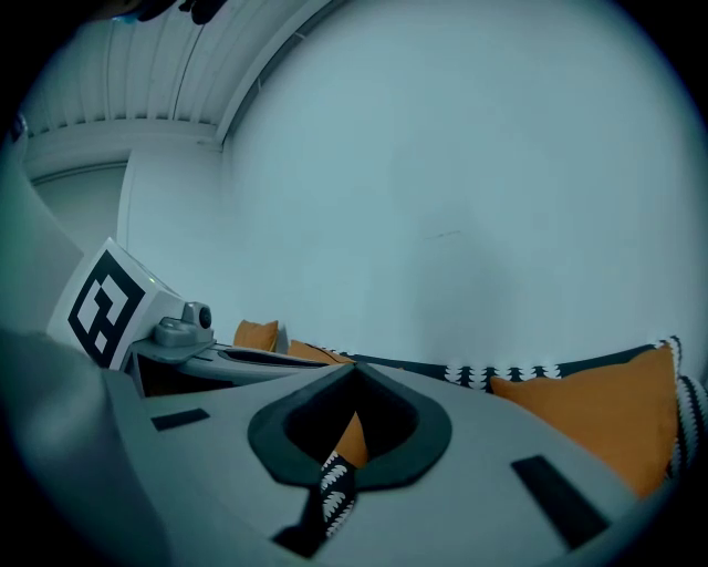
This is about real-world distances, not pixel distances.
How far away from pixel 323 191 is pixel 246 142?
1237 millimetres

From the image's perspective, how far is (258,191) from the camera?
3.104 feet

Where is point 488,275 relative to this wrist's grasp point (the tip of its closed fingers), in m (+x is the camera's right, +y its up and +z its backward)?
(0.333, 0.066, -0.243)

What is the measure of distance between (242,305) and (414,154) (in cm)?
168.2

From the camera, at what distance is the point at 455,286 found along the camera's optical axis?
404mm

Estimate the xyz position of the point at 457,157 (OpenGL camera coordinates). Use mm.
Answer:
(263, 318, -337)

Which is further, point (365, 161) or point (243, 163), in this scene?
point (243, 163)

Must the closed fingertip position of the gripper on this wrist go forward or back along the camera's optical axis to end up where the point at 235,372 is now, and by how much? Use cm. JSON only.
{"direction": "back", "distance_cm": 2.8}

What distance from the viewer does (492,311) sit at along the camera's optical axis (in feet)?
1.156

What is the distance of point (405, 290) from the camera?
0.491 m

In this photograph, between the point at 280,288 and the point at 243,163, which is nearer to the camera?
the point at 280,288

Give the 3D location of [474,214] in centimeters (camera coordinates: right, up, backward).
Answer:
(29.1, 16.3, -34.8)

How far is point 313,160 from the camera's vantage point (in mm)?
627

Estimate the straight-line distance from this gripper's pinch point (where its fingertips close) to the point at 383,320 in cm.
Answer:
46.5

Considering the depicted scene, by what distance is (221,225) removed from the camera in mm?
1304

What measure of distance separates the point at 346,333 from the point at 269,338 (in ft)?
1.850

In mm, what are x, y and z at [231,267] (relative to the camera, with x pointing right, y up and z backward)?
(-1156, 121, -1348)

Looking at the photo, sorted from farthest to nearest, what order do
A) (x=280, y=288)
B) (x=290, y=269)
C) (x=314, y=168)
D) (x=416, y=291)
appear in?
(x=280, y=288) → (x=290, y=269) → (x=314, y=168) → (x=416, y=291)

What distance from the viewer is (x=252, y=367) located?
0.295ft

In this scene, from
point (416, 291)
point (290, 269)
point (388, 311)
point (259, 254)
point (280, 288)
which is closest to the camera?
point (416, 291)

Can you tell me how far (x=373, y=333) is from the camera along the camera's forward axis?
0.585 meters

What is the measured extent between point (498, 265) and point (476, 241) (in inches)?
3.10

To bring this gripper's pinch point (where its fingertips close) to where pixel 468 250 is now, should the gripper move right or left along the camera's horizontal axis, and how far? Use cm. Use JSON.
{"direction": "right", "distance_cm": 28.9}

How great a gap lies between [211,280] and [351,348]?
1387mm

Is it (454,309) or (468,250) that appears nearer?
(468,250)

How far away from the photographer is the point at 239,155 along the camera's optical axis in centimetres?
113.2

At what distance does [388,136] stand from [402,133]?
4.5 cm
